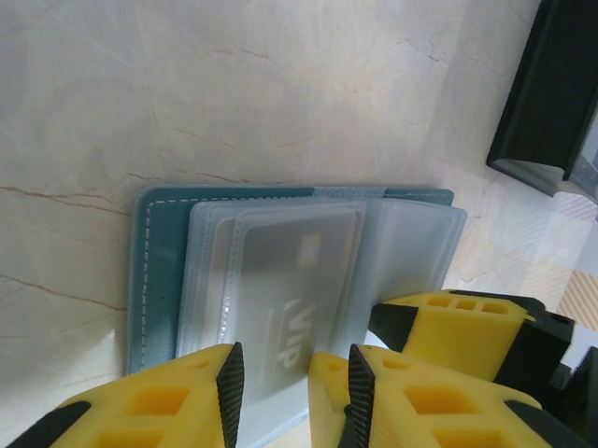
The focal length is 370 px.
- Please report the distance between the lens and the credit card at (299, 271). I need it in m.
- 0.12 metres.
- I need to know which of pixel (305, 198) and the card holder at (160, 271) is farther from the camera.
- Pixel (305, 198).
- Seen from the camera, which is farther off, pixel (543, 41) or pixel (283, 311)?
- Pixel (543, 41).
